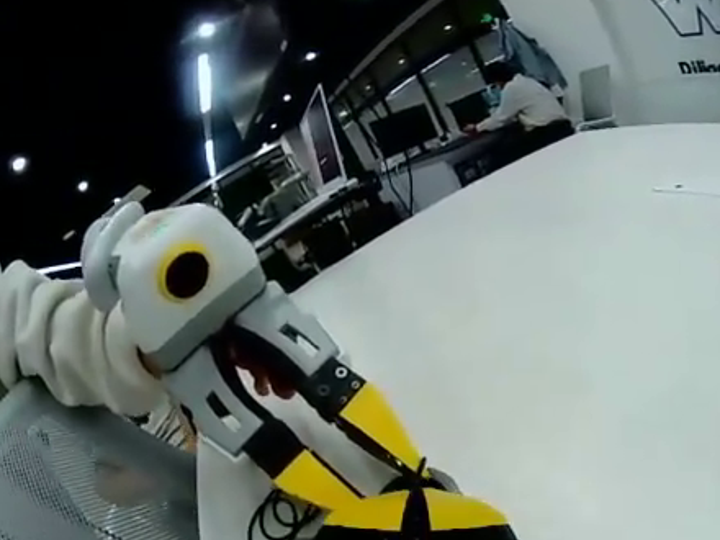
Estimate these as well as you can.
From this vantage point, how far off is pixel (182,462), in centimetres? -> Around 27.0 cm
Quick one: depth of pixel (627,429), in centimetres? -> Around 10.6 cm
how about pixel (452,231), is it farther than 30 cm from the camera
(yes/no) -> Yes
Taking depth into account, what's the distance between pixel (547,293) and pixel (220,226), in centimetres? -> Around 22.6 cm
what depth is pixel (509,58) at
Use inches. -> Around 71.7 in
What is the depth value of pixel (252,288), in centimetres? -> Around 18.2 cm
